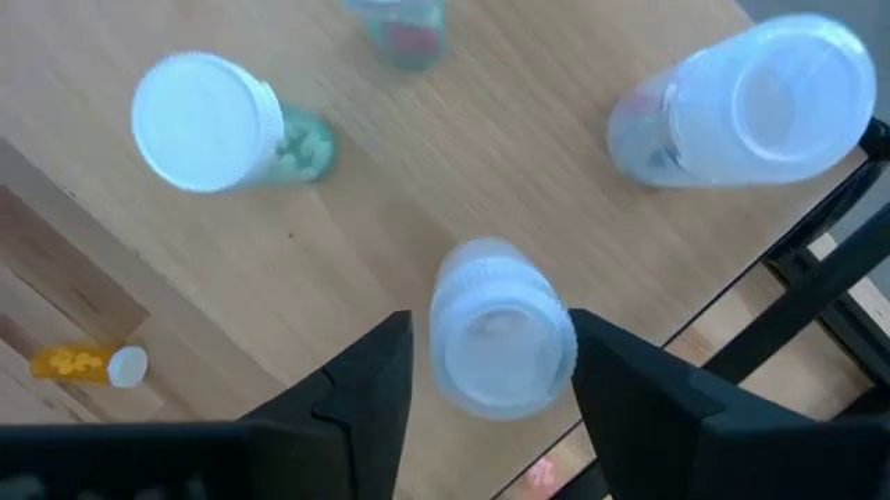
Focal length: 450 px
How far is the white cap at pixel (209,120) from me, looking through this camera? 8.5 cm
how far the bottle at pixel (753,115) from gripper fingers 7.0 cm
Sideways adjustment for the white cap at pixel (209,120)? left 5.7 cm
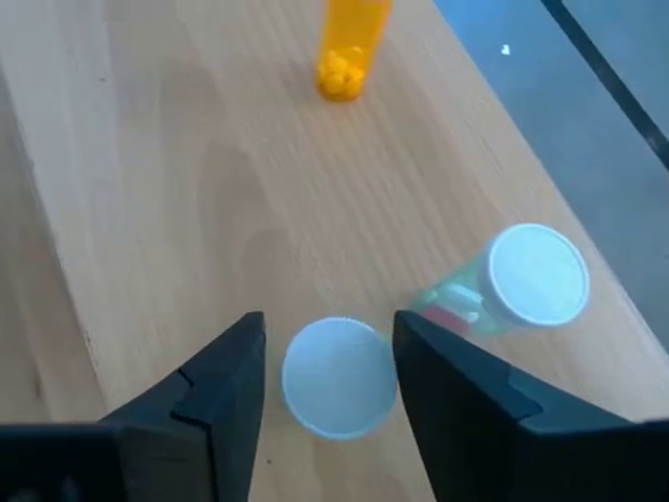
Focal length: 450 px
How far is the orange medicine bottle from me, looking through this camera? 16.7 cm
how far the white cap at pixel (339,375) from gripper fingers 1.5 cm
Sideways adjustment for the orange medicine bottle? right 1.1 cm
